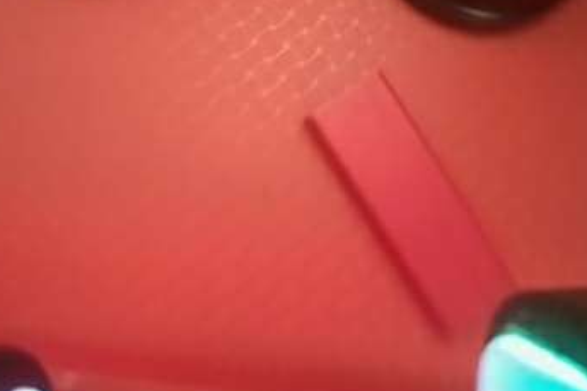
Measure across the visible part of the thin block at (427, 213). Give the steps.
Physical size ≈ 3.0 cm
Endpoints: (384, 242), (457, 194)
Apparent size = sqrt((457 - 384)^2 + (242 - 194)^2) = 87 px
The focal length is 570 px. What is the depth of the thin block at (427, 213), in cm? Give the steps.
Depth = focal length * physical size / apparent size = 570 * 3.0 / 87 = 19.7 cm
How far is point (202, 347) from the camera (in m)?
0.19
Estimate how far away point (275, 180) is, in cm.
19.8
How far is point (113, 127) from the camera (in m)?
0.20
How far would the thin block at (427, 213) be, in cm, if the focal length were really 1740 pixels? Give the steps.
Depth = focal length * physical size / apparent size = 1740 * 3.0 / 87 = 60.0 cm
